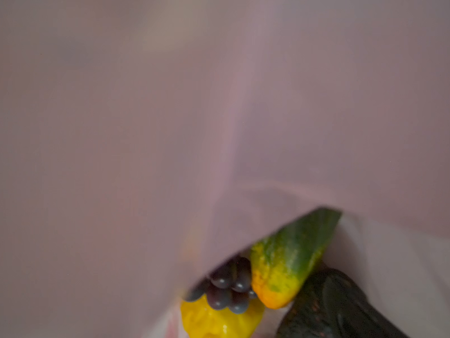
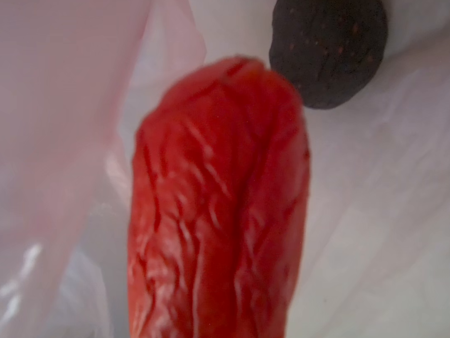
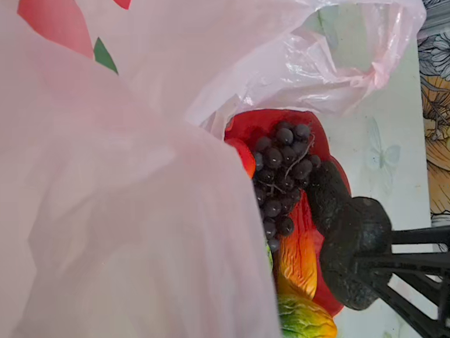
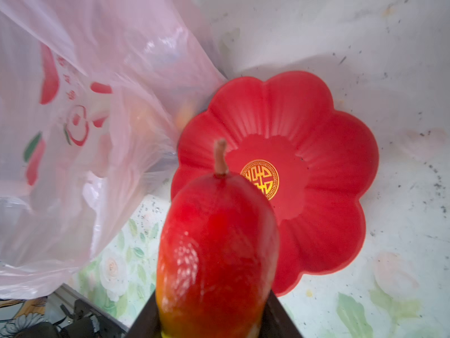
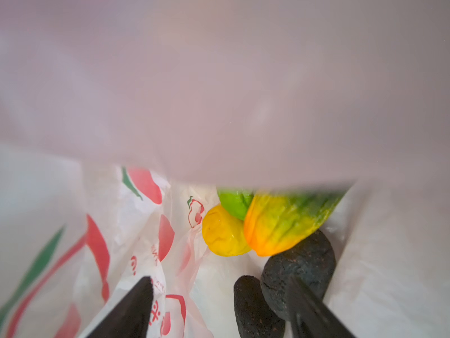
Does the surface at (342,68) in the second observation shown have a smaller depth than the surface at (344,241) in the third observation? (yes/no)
Yes.
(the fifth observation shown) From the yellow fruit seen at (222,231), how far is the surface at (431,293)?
Approx. 167 millimetres.
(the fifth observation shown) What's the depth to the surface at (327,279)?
Approx. 143 millimetres.
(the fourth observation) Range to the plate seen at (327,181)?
Approx. 223 millimetres.
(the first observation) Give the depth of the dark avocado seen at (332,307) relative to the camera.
Approx. 80 millimetres.
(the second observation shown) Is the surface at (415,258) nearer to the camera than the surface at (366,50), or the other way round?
The surface at (366,50).
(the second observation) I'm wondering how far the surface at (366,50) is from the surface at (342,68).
Approx. 13 millimetres.
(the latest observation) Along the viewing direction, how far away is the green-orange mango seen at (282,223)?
Approx. 156 millimetres.
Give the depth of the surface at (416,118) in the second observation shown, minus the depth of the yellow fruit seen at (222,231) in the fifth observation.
-53 millimetres.
